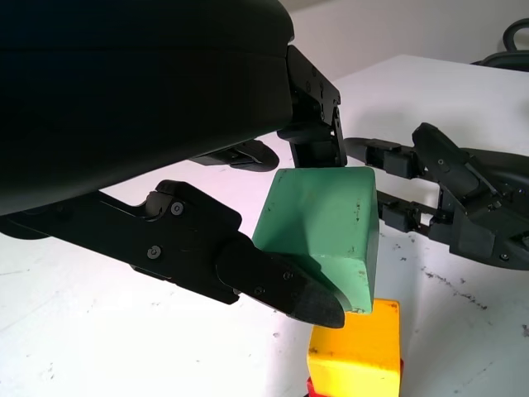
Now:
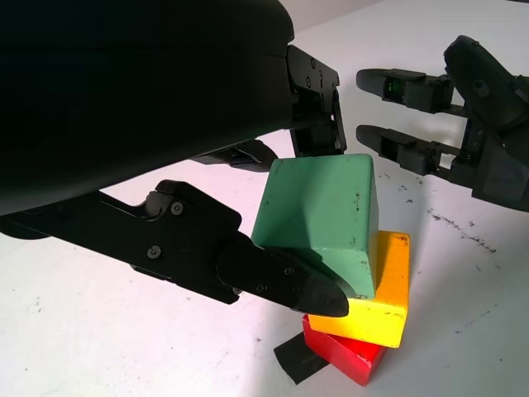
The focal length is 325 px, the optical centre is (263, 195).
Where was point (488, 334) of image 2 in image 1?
[485, 393]
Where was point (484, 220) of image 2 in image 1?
[474, 277]
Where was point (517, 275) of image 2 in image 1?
[509, 332]
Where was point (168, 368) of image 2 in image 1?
out of view
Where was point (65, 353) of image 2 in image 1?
out of view
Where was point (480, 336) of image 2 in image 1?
[478, 395]
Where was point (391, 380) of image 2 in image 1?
out of view
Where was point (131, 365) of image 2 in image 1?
out of view
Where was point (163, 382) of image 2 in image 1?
out of view
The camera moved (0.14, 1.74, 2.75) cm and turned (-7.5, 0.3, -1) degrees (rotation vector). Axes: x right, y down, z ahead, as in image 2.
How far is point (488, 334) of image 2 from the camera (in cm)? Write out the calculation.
In image 1: (485, 393)
Lens distortion: small
Corrected for the turn = (485, 393) rotated by (7.5, -0.3, 1) degrees = (465, 342)
Disparity in x = 465 - 488 = -23 px
Pixels from centre = 465 - 263 = 202 px
Depth = (focal length × move right - pixels from centre × move ahead) / disparity = (325 × 0.14 - 202 × 2.75) / (-23) = (45.5 - 555.5) / (-23) = -510 / (-23) = 22.2 cm
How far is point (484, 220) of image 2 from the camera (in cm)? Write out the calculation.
In image 1: (474, 277)
Lens distortion: small
Corrected for the turn = (474, 277) rotated by (7.5, -0.3, 1) degrees = (465, 236)
Disparity in x = 465 - 484 = -19 px
Pixels from centre = 465 - 263 = 202 px
Depth = (focal length × move right - pixels from centre × move ahead) / disparity = (325 × 0.14 - 202 × 2.75) / (-19) = (45.5 - 555.5) / (-19) = -510 / (-19) = 26.8 cm
